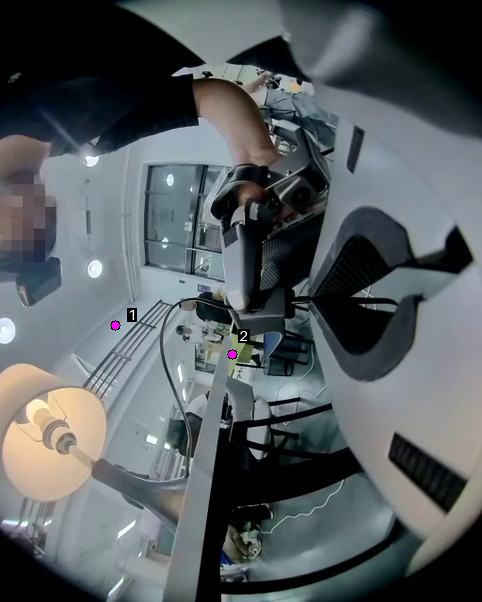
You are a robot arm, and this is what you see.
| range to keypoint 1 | 3.59 meters |
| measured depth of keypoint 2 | 1.26 meters |
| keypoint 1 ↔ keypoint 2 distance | 4.51 meters |
